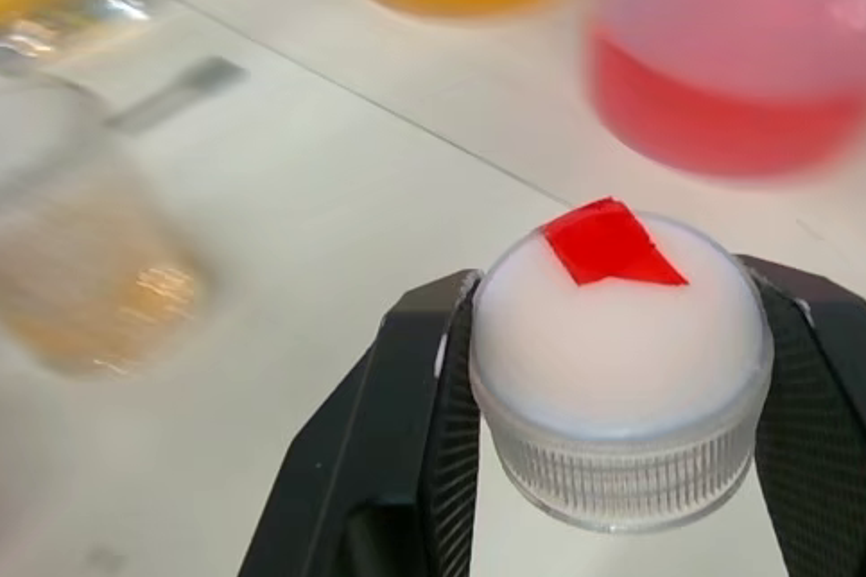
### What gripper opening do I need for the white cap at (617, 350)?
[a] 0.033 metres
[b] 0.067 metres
a

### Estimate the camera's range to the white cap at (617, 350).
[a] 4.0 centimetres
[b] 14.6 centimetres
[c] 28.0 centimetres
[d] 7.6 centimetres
d

